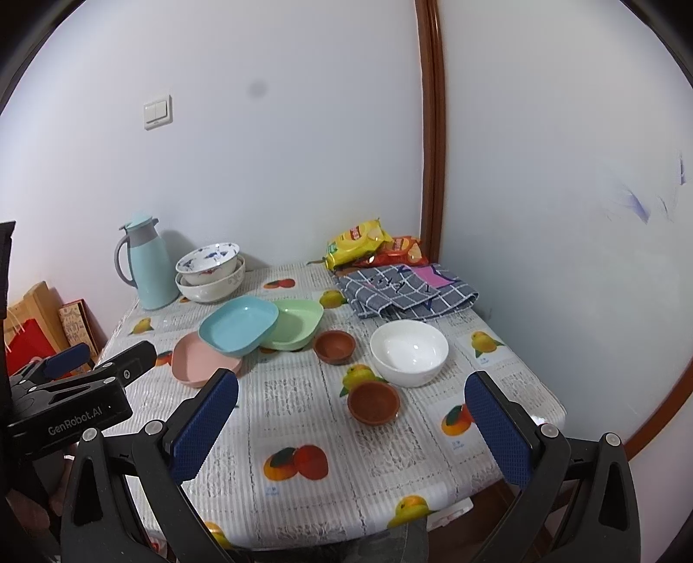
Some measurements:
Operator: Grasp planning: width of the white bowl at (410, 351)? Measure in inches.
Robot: 4.7 in
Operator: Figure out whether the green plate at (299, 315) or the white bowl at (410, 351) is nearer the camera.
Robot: the white bowl
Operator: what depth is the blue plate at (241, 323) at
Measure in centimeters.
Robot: 48.0 cm
